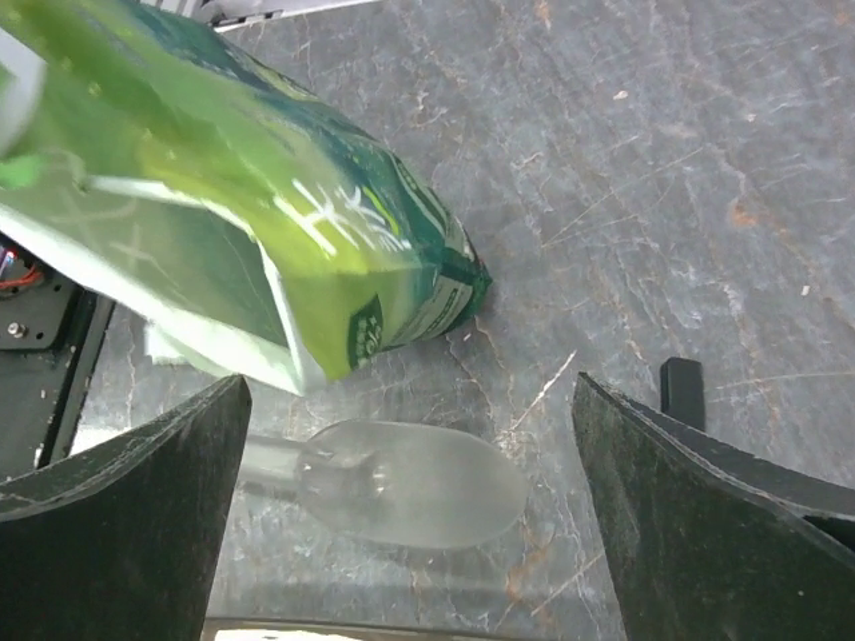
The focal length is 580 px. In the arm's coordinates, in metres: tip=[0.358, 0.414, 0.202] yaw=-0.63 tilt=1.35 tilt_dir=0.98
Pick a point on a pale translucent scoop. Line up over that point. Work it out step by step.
Pale translucent scoop: pixel (405, 484)
Going straight down, the gripper lands at: (471, 503)
Offset right in the image ≈ -0.037 m
Offset up in the image ≈ 0.012 m
Image right, in the arm's axes = (cos(yaw), sin(yaw)) = (cos(-0.63), sin(-0.63)) = (0.808, -0.589)
Image up, in the arm's axes = (-sin(yaw), cos(yaw)) = (0.589, 0.808)
Move = offset right × image right + offset up × image up = -0.037 × (0.808, -0.589) + 0.012 × (0.589, 0.808) = (-0.023, 0.031) m
New position = tip + move = (0.358, 0.414) + (-0.023, 0.031) = (0.335, 0.445) m
Length of the move = √((-0.023)² + 0.031²) = 0.039 m
Lined up before moving (within 0.02 m)? 0.039 ≥ 0.02, so no
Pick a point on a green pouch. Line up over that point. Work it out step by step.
Green pouch: pixel (177, 176)
Going straight down, the gripper lands at: (471, 503)
Offset right in the image ≈ -0.057 m
Offset up in the image ≈ 0.053 m
Image right, in the arm's axes = (cos(yaw), sin(yaw)) = (cos(-0.63), sin(-0.63)) = (0.808, -0.589)
Image up, in the arm's axes = (-sin(yaw), cos(yaw)) = (0.589, 0.808)
Move = offset right × image right + offset up × image up = -0.057 × (0.808, -0.589) + 0.053 × (0.589, 0.808) = (-0.015, 0.076) m
New position = tip + move = (0.358, 0.414) + (-0.015, 0.076) = (0.343, 0.490) m
Length of the move = √((-0.015)² + 0.076²) = 0.077 m
Lined up before moving (within 0.02 m)? 0.077 ≥ 0.02, so no
